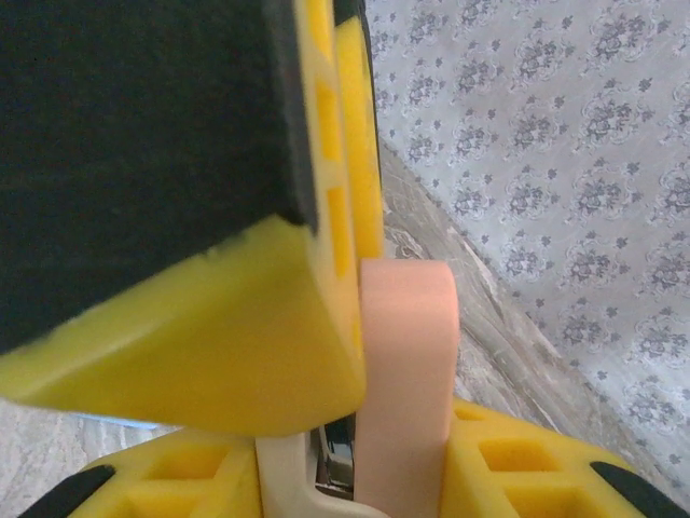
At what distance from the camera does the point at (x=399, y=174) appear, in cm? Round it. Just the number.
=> 65
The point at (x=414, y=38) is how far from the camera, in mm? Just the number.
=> 634
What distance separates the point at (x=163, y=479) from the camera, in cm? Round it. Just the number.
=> 7
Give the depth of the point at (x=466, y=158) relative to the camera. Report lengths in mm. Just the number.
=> 611
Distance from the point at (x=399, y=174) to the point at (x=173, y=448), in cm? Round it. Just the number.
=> 61
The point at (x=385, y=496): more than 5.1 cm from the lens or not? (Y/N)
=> Y
